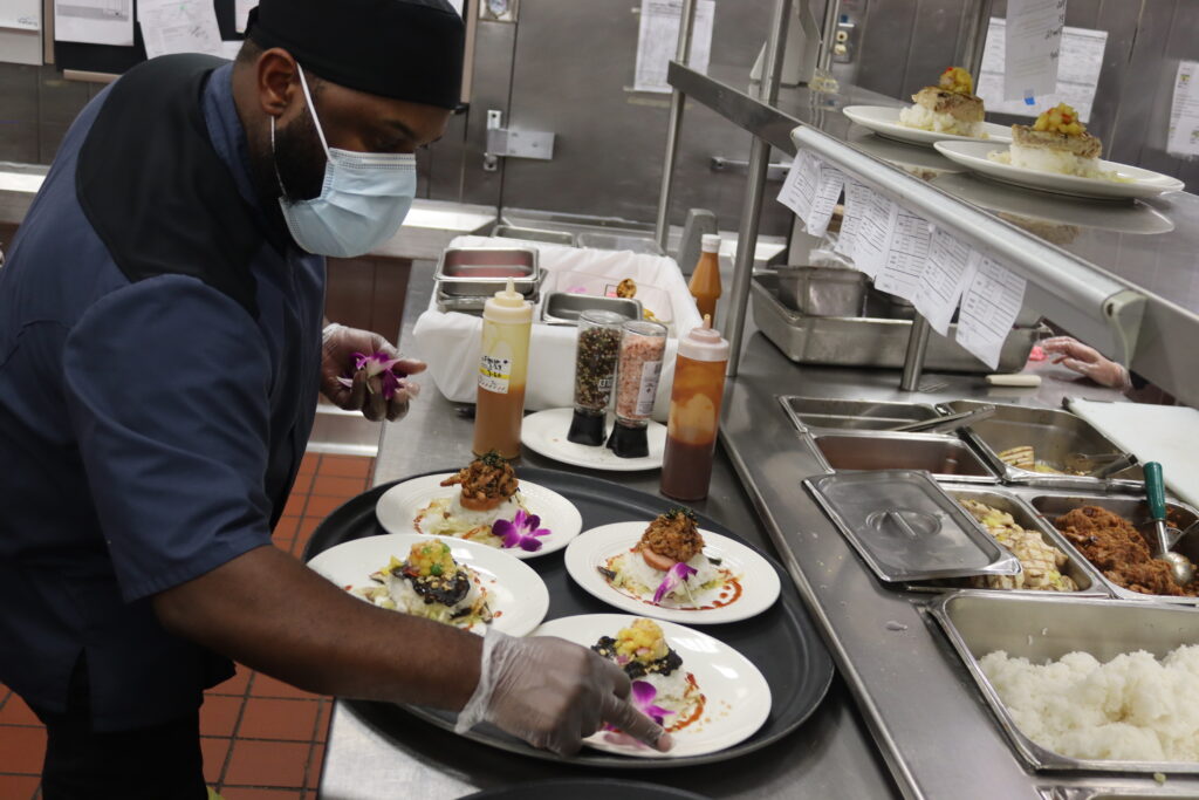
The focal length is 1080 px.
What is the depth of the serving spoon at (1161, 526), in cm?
200.8
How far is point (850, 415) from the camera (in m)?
2.479
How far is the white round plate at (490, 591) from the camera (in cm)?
163.0
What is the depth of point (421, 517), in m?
1.880
